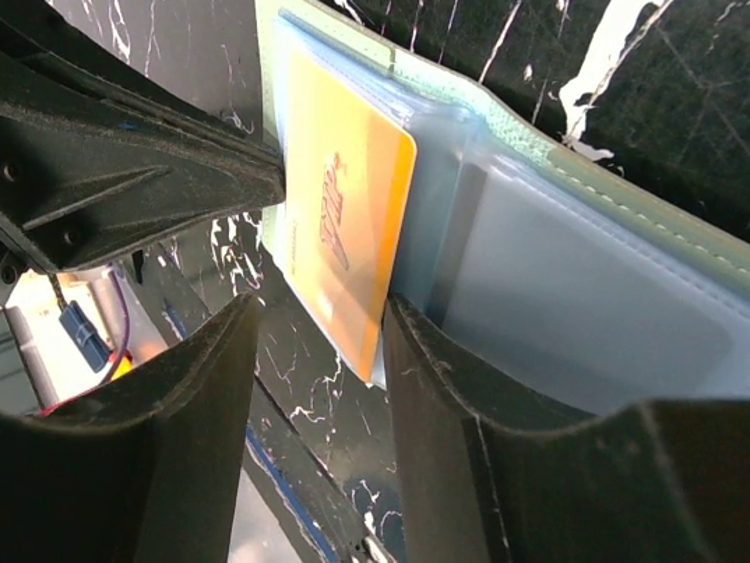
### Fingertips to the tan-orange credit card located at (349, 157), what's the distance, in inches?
1.7

